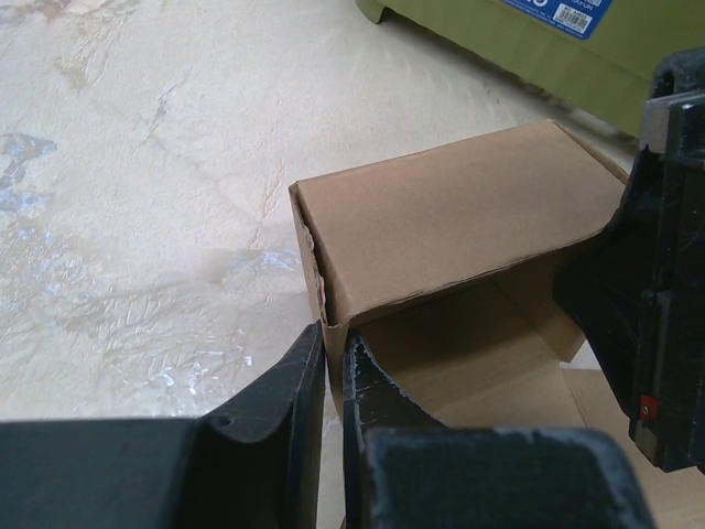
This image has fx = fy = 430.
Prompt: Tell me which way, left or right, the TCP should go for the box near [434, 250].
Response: right

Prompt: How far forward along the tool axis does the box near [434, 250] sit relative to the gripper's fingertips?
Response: 0.009 m

